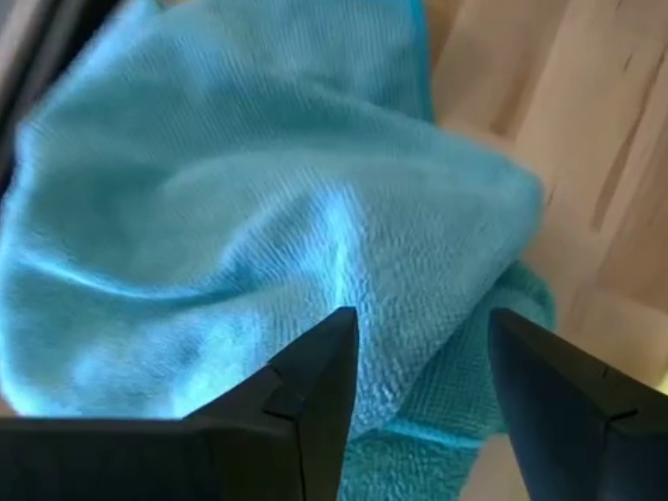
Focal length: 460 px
which way do i move the gripper sideways to get away from the limp blue towel at pixel x=246, y=194? right
which way vertically in the image should the gripper go to back away from the limp blue towel at pixel x=246, y=194, down or up? down
Would the gripper fingertips undershoot the limp blue towel at pixel x=246, y=194 given a forward move of 0.06 meters? no
